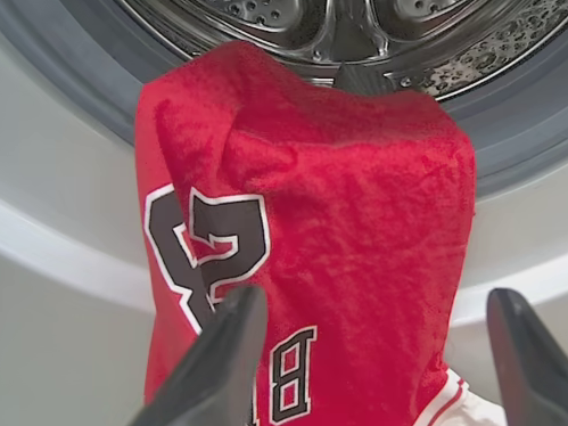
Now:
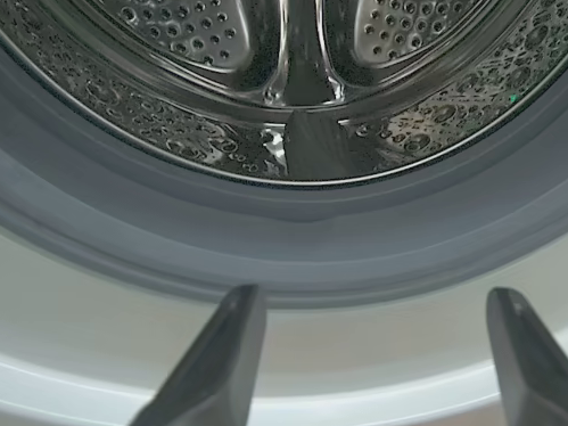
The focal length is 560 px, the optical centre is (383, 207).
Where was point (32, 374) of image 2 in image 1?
[133, 273]
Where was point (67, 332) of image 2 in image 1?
hidden
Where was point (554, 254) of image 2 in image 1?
out of view
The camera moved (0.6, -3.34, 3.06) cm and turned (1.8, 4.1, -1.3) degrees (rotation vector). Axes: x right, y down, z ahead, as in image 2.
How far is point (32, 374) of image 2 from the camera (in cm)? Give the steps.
Match in image 1: (133, 273)
Lens distortion: too large to triangulate
Estimated depth ≈ 23.7 cm
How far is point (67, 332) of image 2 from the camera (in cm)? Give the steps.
Match in image 1: hidden, so can't triangulate
Estimated depth ≈ 23.9 cm
